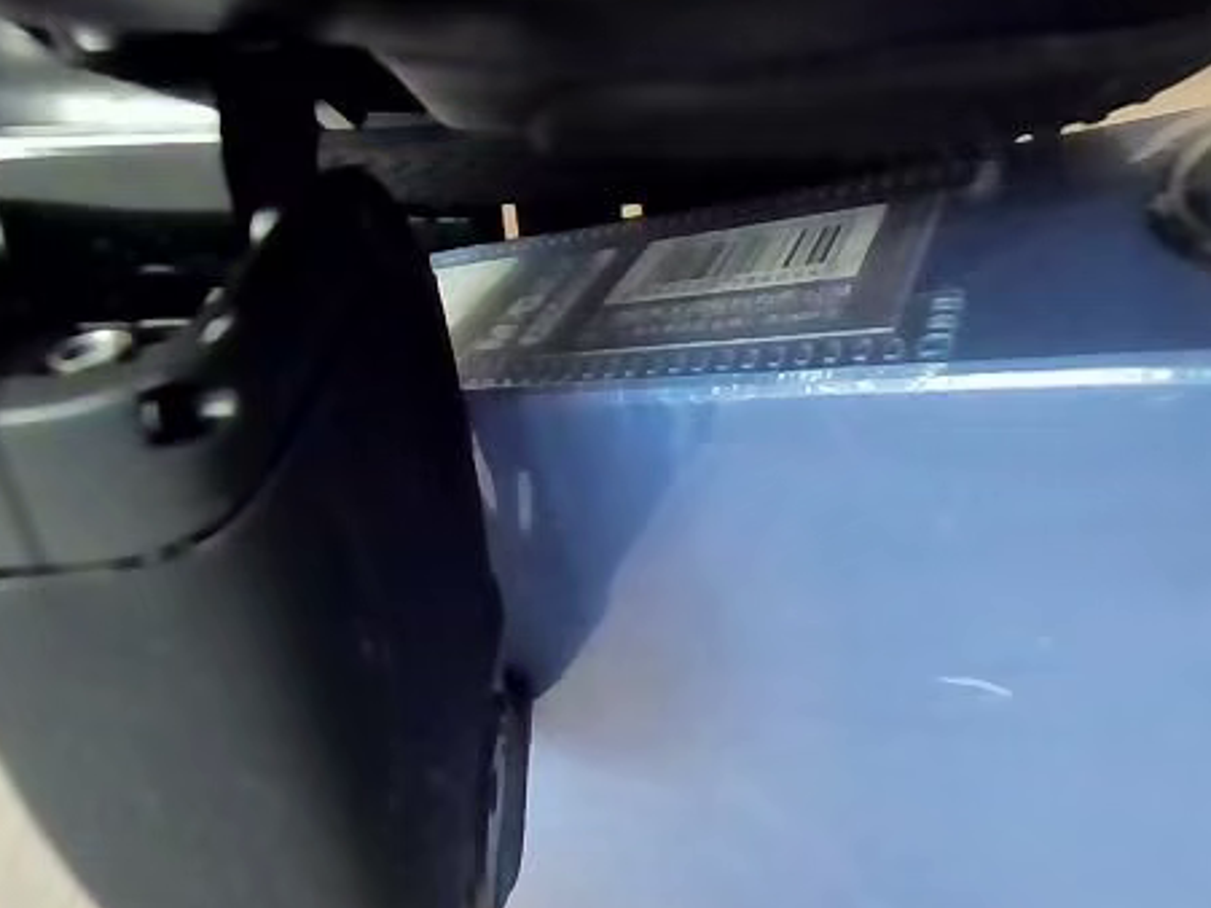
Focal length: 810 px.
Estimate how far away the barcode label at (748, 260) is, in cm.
8.8
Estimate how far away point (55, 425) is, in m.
0.047
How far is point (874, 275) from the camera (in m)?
0.077
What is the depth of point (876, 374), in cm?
6.6
